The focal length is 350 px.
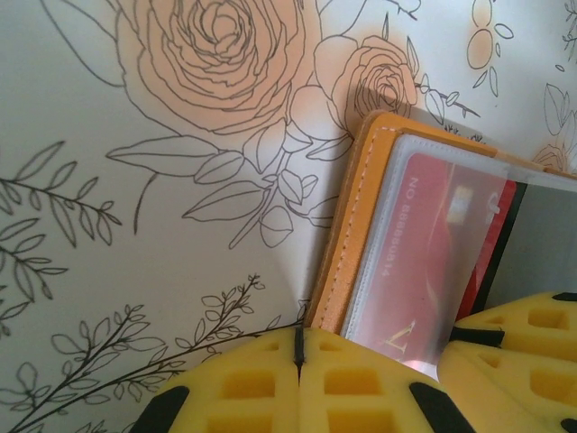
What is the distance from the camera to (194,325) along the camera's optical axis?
3.04 inches

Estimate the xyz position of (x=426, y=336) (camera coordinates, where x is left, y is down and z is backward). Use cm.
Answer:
(-4.3, 3.8, -11.0)

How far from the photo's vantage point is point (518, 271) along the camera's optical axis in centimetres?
13.1

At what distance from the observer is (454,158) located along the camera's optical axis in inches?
3.69

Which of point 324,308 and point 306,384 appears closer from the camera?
point 306,384

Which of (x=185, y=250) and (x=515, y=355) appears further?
(x=515, y=355)

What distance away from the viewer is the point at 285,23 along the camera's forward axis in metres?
0.07

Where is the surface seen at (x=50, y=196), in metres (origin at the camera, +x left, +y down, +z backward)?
(0.039, -0.003, -0.057)

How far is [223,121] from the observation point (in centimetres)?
6.9

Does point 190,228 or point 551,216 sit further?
point 551,216

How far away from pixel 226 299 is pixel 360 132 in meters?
0.05

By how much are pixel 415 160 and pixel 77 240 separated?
75mm

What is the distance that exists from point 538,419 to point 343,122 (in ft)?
0.26

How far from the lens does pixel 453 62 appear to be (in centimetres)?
9.9

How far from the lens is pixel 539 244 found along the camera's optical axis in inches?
5.14

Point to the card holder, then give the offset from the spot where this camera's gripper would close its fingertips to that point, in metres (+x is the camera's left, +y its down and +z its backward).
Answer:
(347, 229), offset (-0.012, -0.031, 0.008)

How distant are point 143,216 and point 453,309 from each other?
9.9 cm

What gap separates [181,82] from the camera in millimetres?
63
